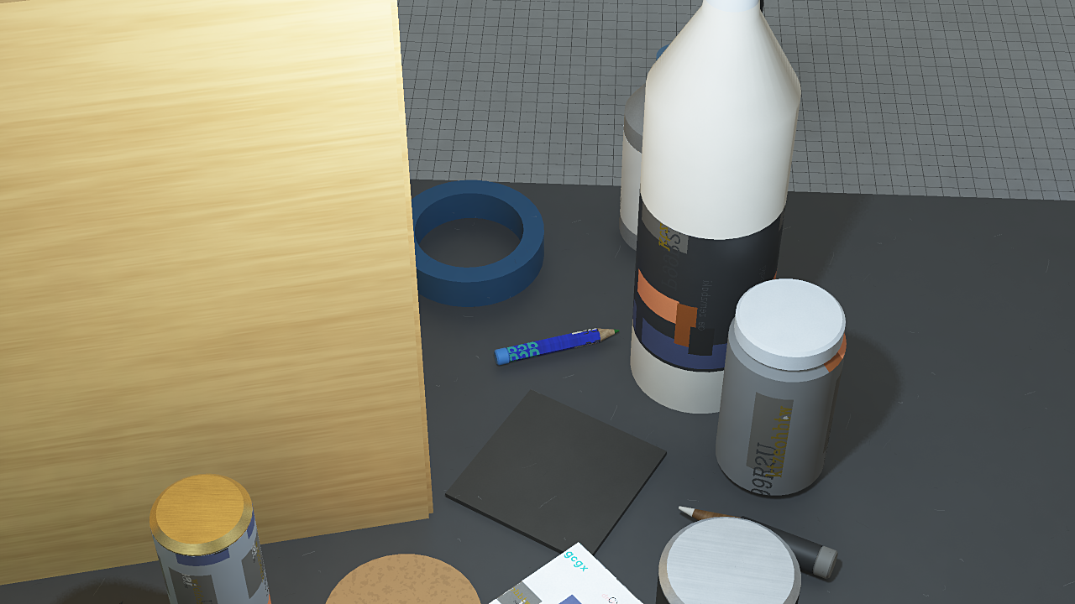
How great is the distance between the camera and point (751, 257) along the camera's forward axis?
1.017 metres

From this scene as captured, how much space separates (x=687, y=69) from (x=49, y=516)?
44.1cm

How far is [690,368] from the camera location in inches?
42.51

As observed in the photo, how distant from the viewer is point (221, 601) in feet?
2.962

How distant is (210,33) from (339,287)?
0.175 m

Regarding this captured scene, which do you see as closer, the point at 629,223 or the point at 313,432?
the point at 313,432

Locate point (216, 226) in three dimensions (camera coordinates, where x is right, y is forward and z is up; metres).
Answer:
(-0.159, 0.852, 0.037)

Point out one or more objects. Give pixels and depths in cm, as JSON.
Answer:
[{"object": "tile", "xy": [556, 475], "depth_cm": 106.9}]

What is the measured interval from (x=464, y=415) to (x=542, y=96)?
5.726 feet

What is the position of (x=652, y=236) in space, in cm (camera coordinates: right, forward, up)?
(6.8, 102.5, 3.9)

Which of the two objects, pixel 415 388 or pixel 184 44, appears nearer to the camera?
pixel 184 44

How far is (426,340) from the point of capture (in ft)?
3.790

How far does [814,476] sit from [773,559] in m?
0.172

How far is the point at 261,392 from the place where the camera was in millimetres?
942

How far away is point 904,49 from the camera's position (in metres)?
2.892

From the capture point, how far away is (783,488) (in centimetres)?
105.1

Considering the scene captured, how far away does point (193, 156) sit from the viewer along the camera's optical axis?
0.818m

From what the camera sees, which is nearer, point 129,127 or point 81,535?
point 129,127
